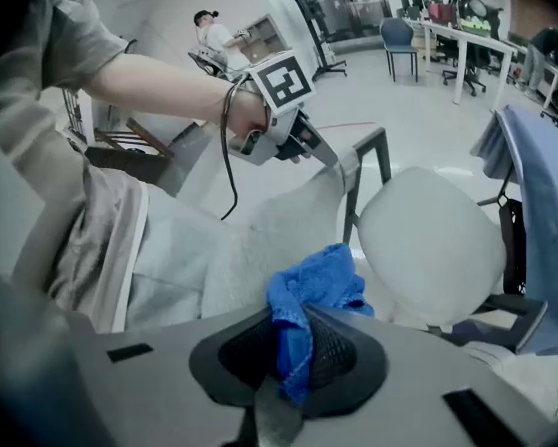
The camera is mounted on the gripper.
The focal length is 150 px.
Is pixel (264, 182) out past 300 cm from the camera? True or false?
False
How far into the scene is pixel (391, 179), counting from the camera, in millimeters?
Looks like 395 mm.
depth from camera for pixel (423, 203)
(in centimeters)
I'd estimate 30.9 cm.
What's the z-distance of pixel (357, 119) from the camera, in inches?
That's 47.3 in.
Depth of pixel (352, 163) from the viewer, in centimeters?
Depth: 28.9 cm.
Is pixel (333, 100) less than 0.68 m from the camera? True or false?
False
